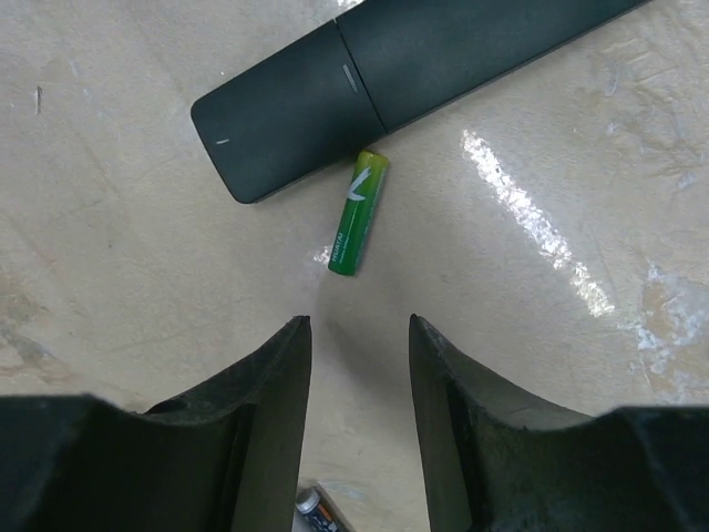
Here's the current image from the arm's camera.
### Camera distance of the point at column 472, row 74? Tell me briefly.
131 mm, roughly.

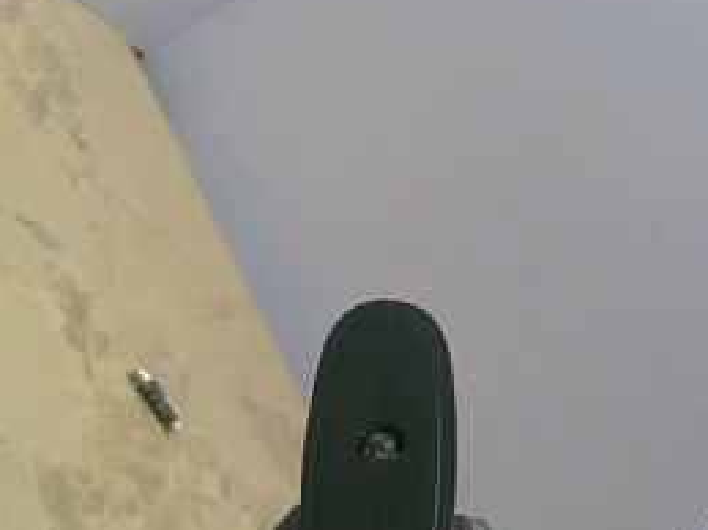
### Camera distance of the point at column 189, row 116? Tell me briefly.
997 mm, roughly.

